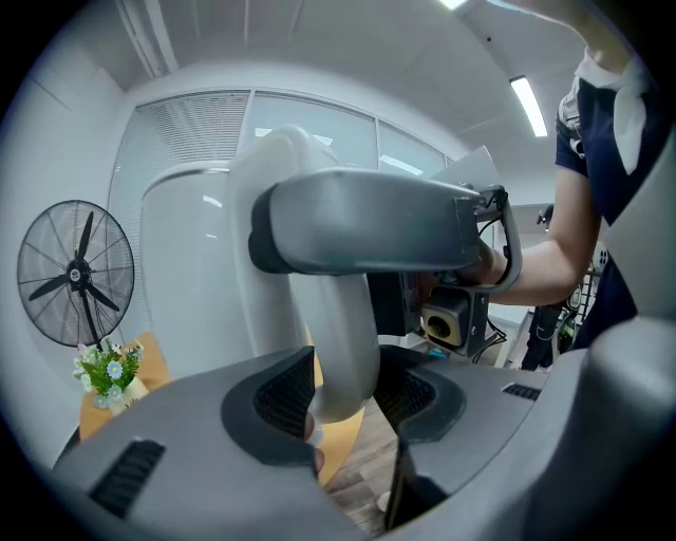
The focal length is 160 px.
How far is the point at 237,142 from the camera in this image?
0.783 meters

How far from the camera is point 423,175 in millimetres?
1430

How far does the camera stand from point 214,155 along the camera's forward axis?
0.746m
